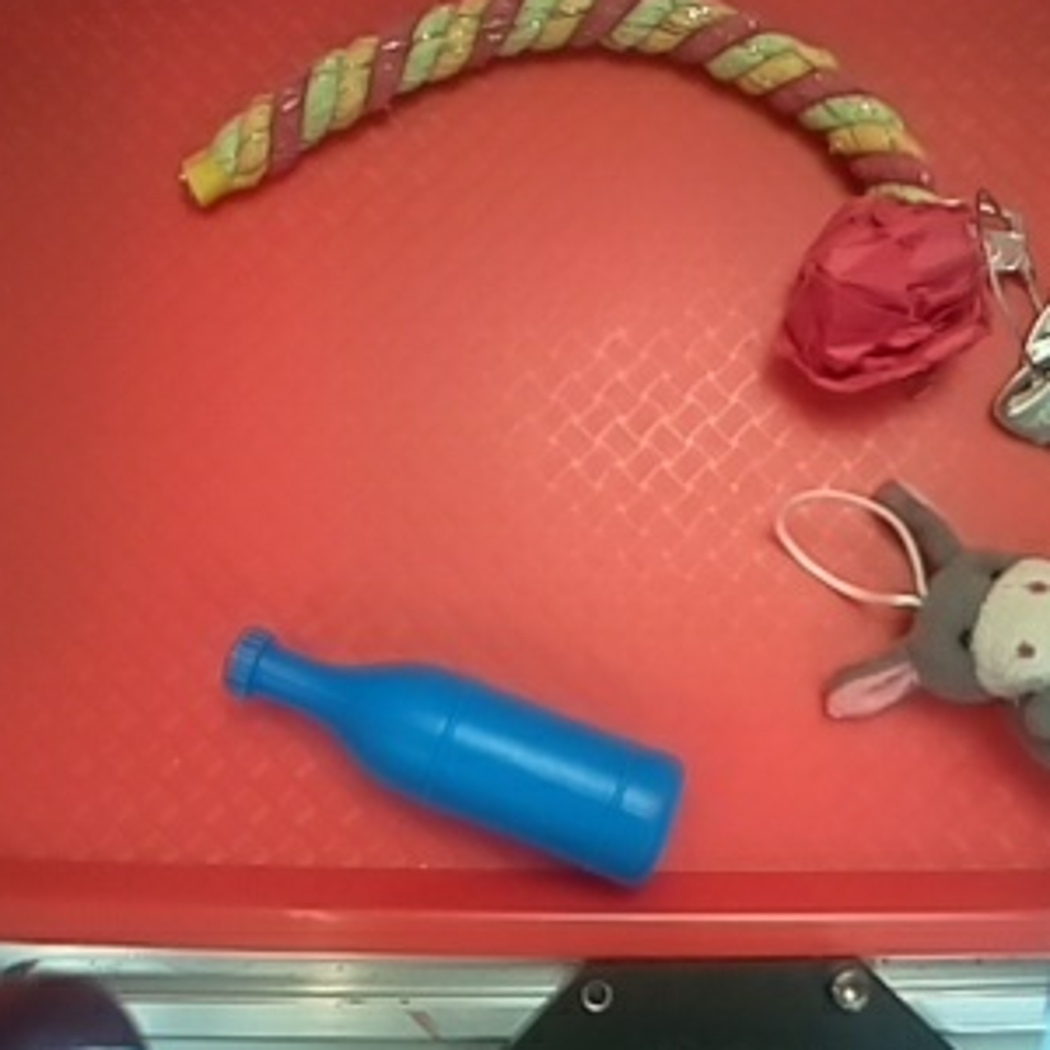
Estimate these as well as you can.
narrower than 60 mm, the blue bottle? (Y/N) Y
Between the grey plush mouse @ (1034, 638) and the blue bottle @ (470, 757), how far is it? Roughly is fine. A string stretched from the blue bottle to the grey plush mouse would measure 130 mm.
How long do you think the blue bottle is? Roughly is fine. End to end, the blue bottle spans about 112 mm.
